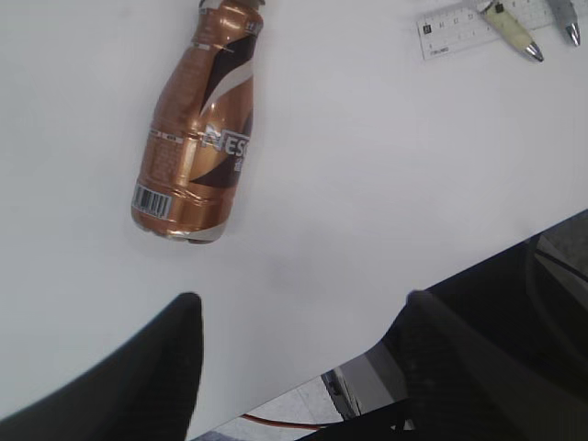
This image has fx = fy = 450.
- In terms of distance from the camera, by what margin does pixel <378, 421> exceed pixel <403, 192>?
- Approx. 6.1 centimeters.
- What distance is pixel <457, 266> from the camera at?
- Approx. 33.9 centimeters.
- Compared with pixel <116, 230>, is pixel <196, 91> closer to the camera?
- Yes.
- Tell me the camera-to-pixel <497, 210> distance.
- Approx. 33.3 centimeters.
